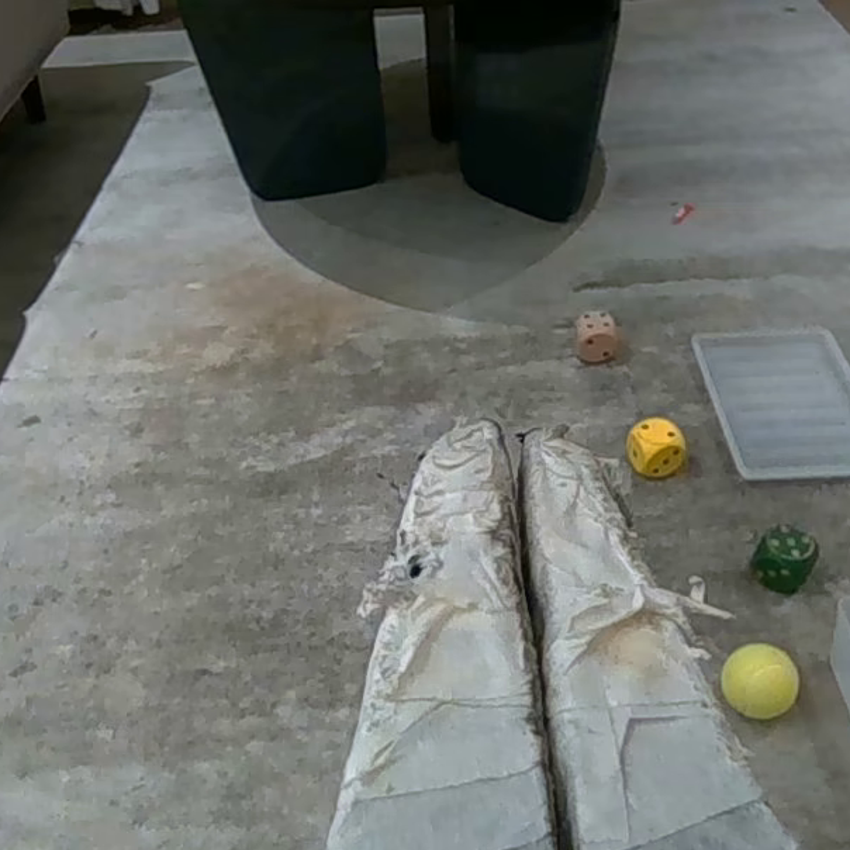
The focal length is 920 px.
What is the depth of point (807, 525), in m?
0.96
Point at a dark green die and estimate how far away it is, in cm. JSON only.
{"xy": [783, 559], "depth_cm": 87.7}
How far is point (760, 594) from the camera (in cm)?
90.6
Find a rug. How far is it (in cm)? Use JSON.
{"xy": [232, 491], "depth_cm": 106.3}
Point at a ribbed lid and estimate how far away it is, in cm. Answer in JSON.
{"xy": [794, 404], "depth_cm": 109.6}
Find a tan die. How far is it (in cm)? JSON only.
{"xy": [598, 337], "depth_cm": 116.2}
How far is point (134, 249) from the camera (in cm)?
147.3
